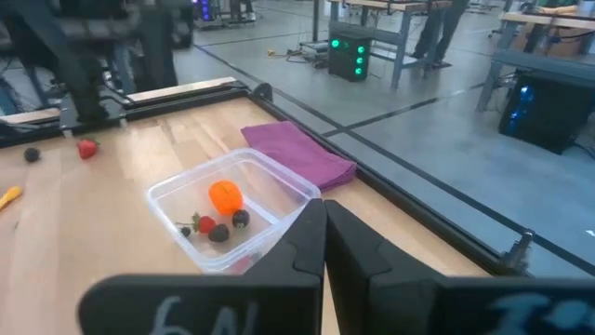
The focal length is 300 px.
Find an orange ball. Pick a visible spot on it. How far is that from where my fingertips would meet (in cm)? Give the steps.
Where the fingertips would meet: pixel (325, 216), depth ≈ 10.9 cm
Orange ball: pixel (226, 199), depth ≈ 40.8 cm
Forward = object depth - fingertip depth = 40.8 - 10.9 = 29.9 cm
Right of the fingertips ≈ -10.5 cm
Down from the fingertips ≈ 2.8 cm
Total distance = √(forward² + right² + down²) = √(29.9² + (-10.5)² + 2.8²) = 31.8 cm
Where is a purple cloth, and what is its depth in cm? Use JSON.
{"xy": [275, 139], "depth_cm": 60.0}
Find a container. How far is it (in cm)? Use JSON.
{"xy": [277, 192], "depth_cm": 46.3}
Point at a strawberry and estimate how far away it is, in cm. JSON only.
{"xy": [87, 145], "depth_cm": 56.4}
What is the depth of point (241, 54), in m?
4.484
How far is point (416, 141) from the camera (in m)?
2.381
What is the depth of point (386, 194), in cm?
46.8
